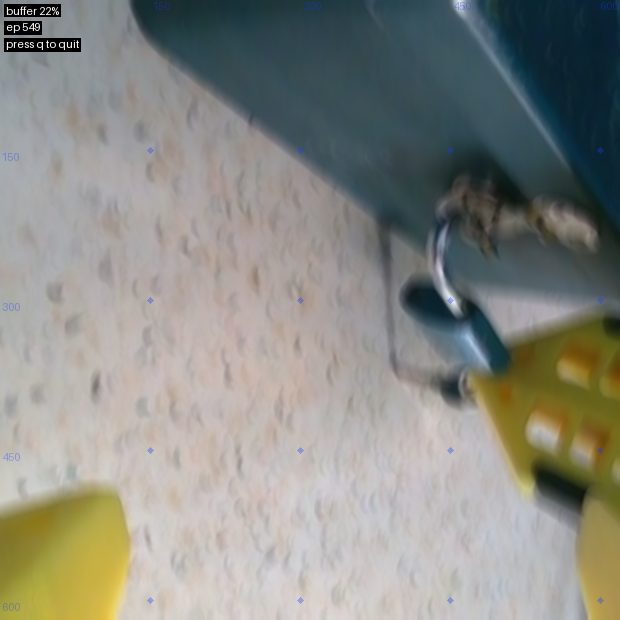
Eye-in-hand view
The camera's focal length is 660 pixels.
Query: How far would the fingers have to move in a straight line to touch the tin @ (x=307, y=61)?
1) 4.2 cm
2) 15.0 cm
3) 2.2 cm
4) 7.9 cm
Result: 4)
